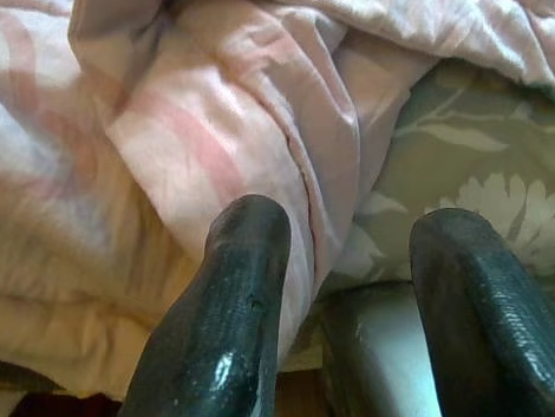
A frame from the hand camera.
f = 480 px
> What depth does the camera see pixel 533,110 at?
245 mm or so.
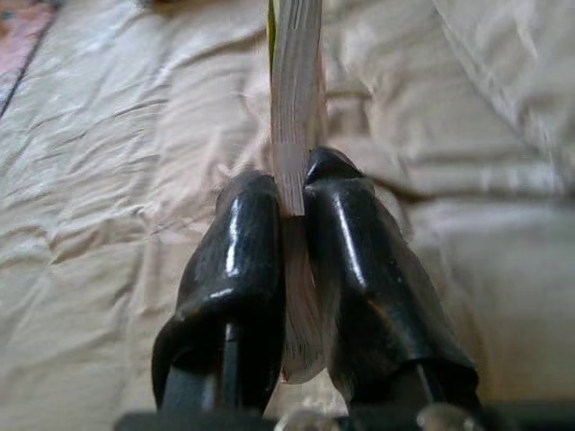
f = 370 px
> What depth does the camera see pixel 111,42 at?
786 mm or so.
